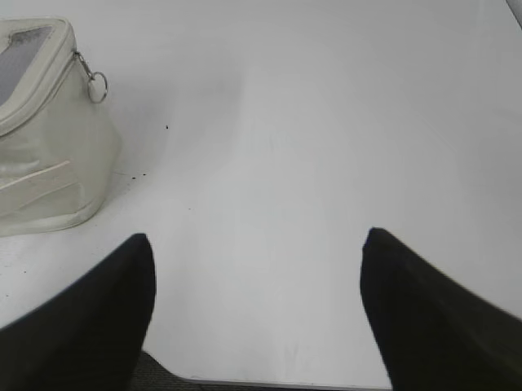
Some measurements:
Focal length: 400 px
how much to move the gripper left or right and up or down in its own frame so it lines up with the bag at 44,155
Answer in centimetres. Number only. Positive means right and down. (-16.4, 4.0)
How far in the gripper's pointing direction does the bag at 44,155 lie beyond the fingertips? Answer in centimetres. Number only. 20.1
